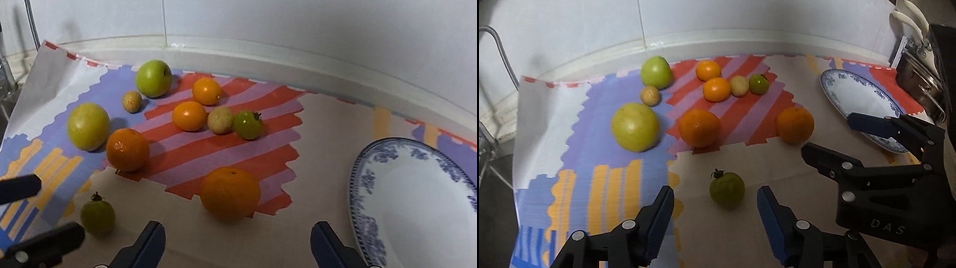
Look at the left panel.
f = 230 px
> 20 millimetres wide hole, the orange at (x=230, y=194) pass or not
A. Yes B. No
B
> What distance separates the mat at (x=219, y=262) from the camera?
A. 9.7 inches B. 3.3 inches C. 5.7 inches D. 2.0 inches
C
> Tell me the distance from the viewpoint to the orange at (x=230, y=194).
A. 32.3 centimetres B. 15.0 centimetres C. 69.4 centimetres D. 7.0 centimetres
B
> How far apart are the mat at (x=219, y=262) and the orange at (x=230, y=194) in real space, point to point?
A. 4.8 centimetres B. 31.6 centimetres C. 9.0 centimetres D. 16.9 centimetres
A
